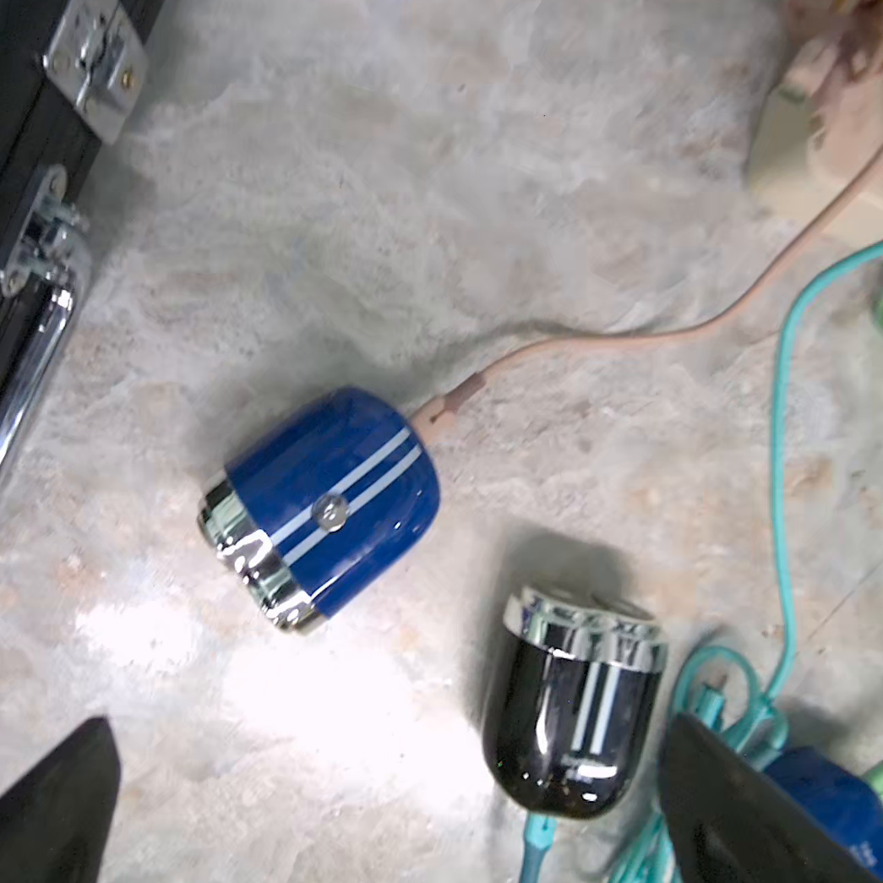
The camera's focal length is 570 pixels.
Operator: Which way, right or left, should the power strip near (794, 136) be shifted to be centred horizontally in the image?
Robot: left
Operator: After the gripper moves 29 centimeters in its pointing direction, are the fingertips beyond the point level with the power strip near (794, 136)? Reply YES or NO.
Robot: YES
